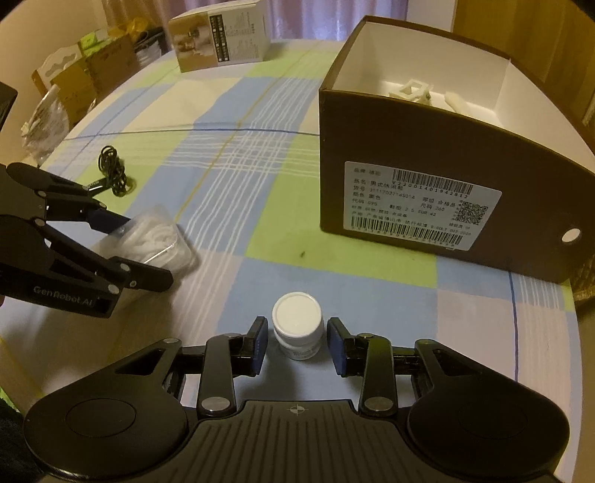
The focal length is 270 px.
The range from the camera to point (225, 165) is 10.8 inches.
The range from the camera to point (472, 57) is 11.1 inches.
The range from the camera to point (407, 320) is 7.0 inches.
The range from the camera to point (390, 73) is 14.3 inches.
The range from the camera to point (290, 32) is 45.3 inches.
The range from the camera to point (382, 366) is 3.0 inches.
